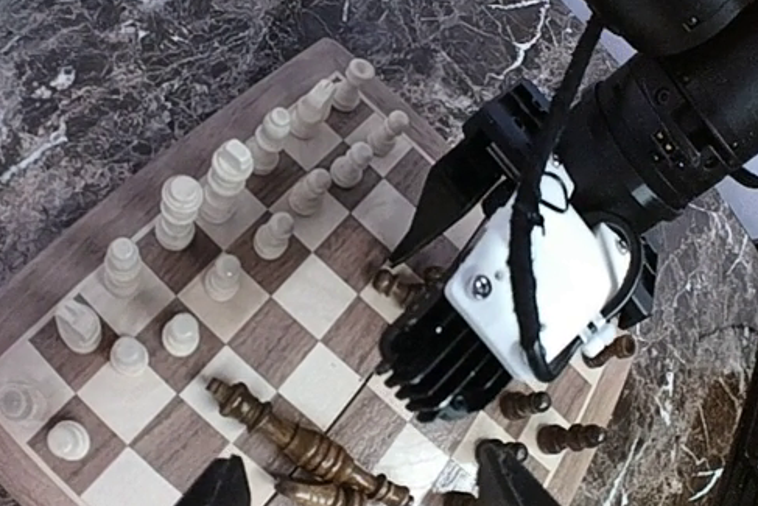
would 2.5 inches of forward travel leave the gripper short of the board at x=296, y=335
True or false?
true

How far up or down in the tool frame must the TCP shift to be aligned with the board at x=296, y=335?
down 2.5 inches

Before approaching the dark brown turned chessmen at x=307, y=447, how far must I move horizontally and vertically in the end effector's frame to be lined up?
left 0.8 inches, down 3.4 inches

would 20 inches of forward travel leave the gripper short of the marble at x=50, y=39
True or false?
false

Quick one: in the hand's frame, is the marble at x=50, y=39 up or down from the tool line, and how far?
up 2.4 inches

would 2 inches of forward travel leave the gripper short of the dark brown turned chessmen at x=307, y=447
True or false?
true

